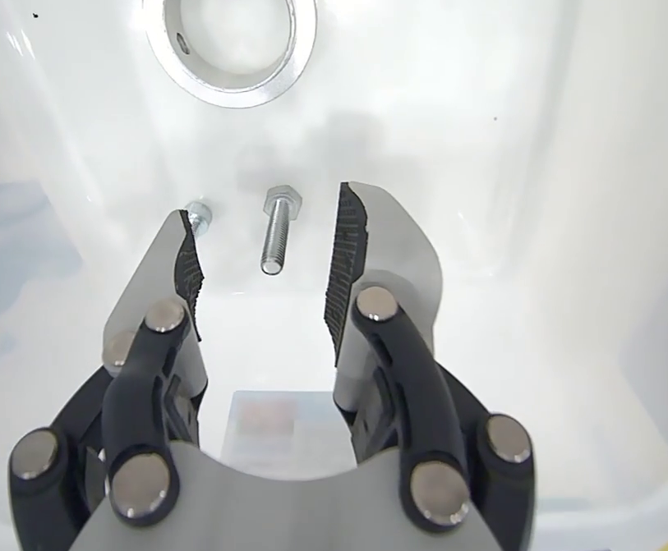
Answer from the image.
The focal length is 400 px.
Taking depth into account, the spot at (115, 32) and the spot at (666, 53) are 6.9 in apart.
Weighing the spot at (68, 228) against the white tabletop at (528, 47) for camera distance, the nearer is the white tabletop at (528, 47).
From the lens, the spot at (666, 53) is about 4.7 in away.
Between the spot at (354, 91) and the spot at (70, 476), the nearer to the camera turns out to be the spot at (70, 476).
